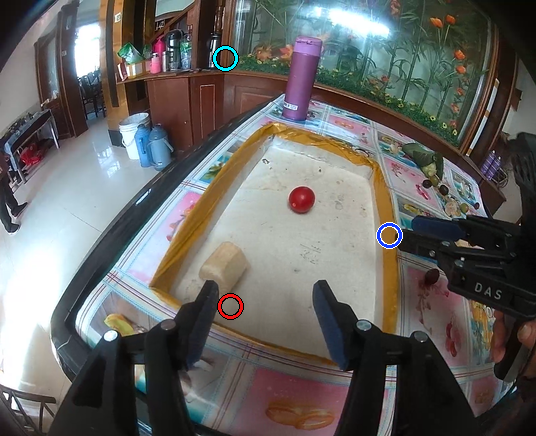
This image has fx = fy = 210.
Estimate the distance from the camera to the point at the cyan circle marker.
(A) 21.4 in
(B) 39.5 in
B
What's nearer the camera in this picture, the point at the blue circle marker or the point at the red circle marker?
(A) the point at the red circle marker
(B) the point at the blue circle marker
A
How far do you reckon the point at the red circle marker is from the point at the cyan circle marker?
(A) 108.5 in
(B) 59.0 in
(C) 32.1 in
B
